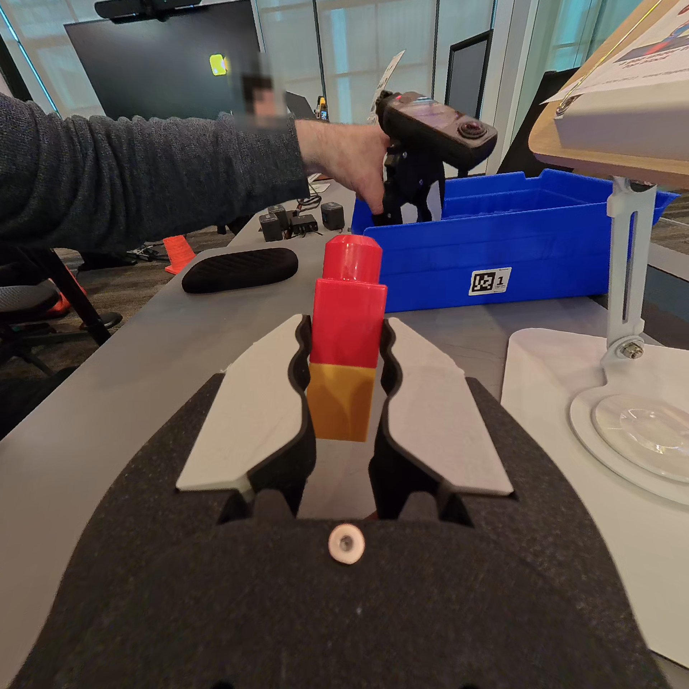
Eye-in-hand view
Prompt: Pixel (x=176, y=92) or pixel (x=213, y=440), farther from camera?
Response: pixel (x=176, y=92)

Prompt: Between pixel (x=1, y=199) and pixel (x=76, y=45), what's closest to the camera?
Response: pixel (x=1, y=199)

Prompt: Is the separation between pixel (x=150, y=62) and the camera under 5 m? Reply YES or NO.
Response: YES

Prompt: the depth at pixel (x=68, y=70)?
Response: 3.75 m

